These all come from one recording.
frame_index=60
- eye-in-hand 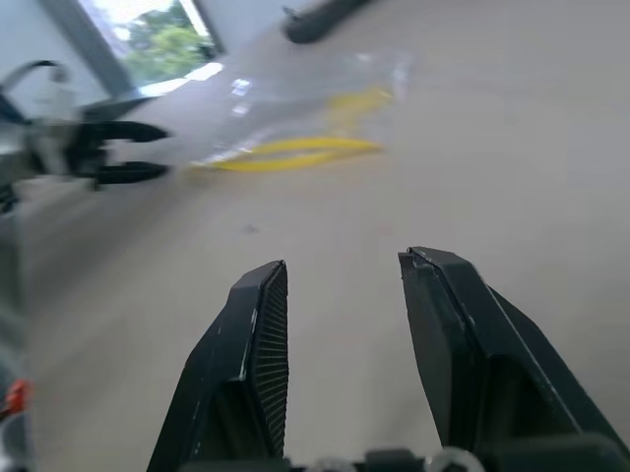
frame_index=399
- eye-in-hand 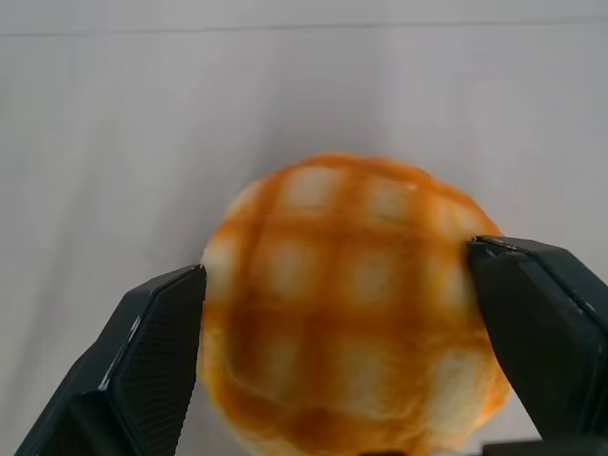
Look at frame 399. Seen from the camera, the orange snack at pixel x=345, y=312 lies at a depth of 3.4in.
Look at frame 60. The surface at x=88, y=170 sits 16.1in from the camera.
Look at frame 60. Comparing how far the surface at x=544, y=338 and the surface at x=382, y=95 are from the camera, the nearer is the surface at x=544, y=338.
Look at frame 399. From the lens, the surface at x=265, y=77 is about 5.7in away.
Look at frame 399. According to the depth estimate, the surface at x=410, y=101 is 5.6in from the camera.
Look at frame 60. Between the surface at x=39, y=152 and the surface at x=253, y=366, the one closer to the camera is the surface at x=253, y=366.
